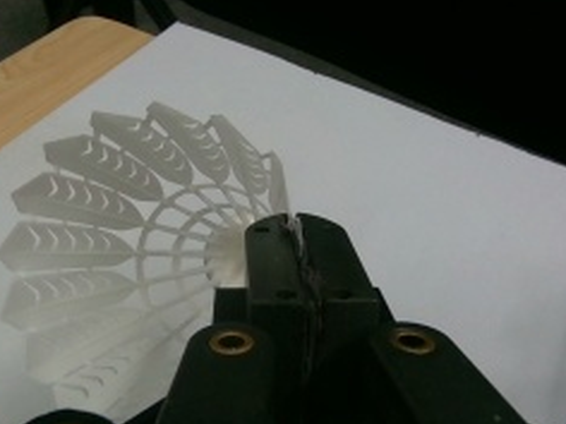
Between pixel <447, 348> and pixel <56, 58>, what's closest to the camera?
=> That would be pixel <447, 348>.
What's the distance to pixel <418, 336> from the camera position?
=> Approximately 8 cm.
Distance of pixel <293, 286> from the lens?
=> The camera is 9 cm from pixel <293, 286>.
